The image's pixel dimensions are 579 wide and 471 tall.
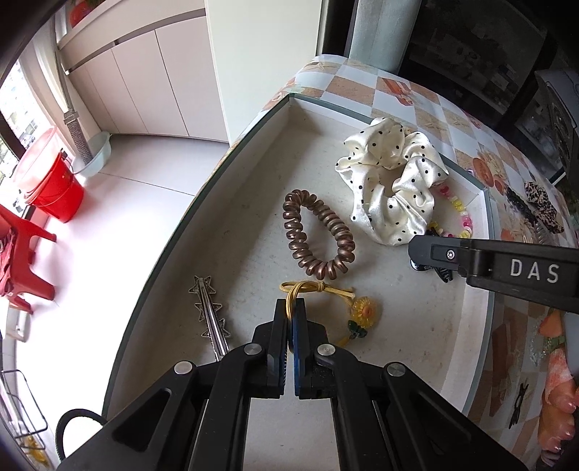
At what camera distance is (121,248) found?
0.740 m

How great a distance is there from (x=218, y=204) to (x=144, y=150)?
3.881 feet

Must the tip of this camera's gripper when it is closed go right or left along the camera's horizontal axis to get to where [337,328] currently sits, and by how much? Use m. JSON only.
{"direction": "right", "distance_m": 0.028}

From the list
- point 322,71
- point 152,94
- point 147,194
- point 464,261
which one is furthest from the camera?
point 147,194

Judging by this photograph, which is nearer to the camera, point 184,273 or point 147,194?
point 184,273

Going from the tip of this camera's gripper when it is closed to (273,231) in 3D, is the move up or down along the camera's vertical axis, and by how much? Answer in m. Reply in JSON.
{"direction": "up", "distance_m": 0.046}

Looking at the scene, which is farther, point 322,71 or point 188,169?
point 188,169

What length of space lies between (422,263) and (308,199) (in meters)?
0.091

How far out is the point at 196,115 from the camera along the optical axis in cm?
72.9

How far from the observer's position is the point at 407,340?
0.128 m

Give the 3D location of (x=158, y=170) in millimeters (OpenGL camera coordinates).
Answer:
(-633, 364, -875)

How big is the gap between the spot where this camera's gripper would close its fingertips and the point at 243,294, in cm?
3.0

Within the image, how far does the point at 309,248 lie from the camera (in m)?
0.146

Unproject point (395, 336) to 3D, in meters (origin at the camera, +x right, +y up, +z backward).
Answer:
(0.068, -0.059, -0.129)

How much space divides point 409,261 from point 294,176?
4.32 inches

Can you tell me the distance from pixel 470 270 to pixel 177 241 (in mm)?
168

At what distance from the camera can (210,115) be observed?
2.360 ft

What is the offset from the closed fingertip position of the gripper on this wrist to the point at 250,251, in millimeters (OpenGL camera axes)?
(-27, 32, -13)

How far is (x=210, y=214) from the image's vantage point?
0.446ft

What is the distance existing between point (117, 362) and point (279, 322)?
0.095m

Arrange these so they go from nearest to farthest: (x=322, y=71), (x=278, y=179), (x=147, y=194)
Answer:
(x=278, y=179), (x=322, y=71), (x=147, y=194)

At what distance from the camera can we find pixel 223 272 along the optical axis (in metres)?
0.137

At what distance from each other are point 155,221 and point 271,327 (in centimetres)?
89.7

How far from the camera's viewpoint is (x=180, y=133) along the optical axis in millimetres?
846

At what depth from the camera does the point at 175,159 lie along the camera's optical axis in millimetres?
894

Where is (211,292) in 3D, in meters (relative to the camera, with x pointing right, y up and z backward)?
(-0.050, -0.028, -0.131)

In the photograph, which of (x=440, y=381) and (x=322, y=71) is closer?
(x=440, y=381)
